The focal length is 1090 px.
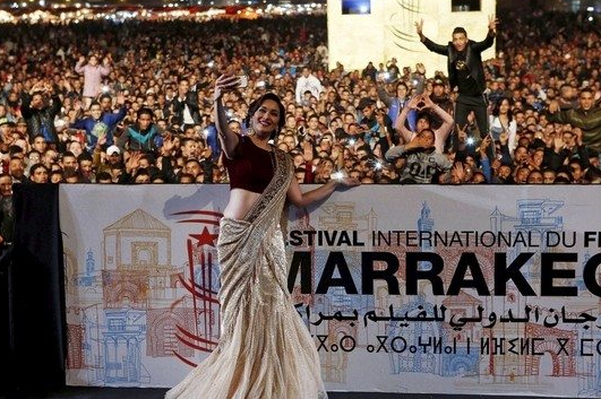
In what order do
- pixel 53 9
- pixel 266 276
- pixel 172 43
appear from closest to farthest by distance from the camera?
pixel 266 276 < pixel 172 43 < pixel 53 9

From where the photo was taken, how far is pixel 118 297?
610 centimetres

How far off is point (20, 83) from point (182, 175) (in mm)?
13449

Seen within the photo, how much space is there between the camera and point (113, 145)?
12.8m

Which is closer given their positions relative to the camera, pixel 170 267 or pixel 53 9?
pixel 170 267

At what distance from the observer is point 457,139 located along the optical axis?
11082 millimetres

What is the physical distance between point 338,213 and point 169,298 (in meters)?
1.07

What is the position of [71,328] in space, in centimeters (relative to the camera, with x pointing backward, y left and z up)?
(-613, 128, -72)

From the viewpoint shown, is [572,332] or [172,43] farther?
[172,43]

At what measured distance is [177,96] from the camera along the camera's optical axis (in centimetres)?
1656

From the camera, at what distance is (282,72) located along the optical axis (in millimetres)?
22753

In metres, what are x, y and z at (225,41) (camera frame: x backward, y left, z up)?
(-35.26, 2.41, 5.12)

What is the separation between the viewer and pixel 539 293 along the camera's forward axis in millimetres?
5839

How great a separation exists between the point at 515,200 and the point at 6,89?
53.1 feet

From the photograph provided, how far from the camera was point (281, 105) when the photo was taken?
5.66m

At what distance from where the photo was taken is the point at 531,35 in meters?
33.5

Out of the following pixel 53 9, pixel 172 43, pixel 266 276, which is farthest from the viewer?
pixel 53 9

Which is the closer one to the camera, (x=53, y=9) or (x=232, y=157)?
(x=232, y=157)

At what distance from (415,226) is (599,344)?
1143 mm

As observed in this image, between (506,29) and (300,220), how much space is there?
31803mm

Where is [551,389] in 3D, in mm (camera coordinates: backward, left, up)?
(-5869, -1339, -1013)

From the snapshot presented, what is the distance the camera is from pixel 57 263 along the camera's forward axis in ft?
19.9

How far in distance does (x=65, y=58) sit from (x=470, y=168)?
22.2 meters
